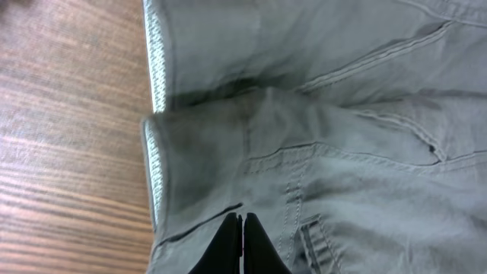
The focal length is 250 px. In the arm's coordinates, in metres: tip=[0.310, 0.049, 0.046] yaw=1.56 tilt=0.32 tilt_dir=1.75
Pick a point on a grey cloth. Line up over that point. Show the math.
Grey cloth: at (338, 144)
Spot straight below the gripper: (214, 163)
Gap right in the picture ~ 0.086 m
Gap up in the picture ~ 0.000 m
Picture right, in the arm's axes = (cos(yaw), sin(yaw)) = (cos(1.56), sin(1.56)) = (0.011, 1.000)
Picture up, in the arm's axes = (-sin(yaw), cos(yaw)) = (-1.000, 0.011)
Move = gap right * picture right + gap up * picture up = 0.086 * (0.011, 1.000) + 0.000 * (-1.000, 0.011) = (0.001, 0.086) m
Target = tip + move = (0.310, 0.049) + (0.001, 0.086) = (0.311, 0.135) m
Distance to move = sqrt(0.001**2 + 0.086**2) = 0.086 m
Already lined up (within 0.02 m)? 0.086 >= 0.02, so no
